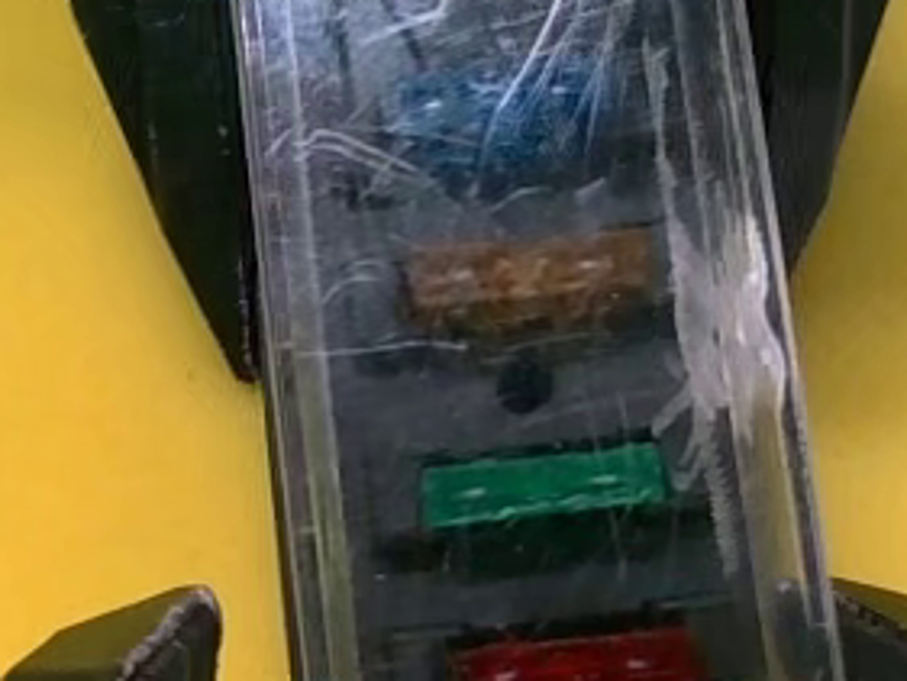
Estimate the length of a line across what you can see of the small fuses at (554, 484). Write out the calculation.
True size ≈ 1.9 cm
Opposite edges: (422, 499), (662, 472)
Apparent size = √((662 - 422)² + (499 - 472)²) = 242 px
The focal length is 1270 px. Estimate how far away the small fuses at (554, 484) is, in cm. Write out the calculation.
Distance = focal length · true size / apparent size = 1270 · 1.9 / 242 = 10.0 cm
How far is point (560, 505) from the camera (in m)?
0.099
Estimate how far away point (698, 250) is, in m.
0.102
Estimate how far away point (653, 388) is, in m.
0.101
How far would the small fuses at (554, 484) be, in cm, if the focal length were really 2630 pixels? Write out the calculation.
Distance = focal length · true size / apparent size = 2630 · 1.9 / 242 = 20.6 cm
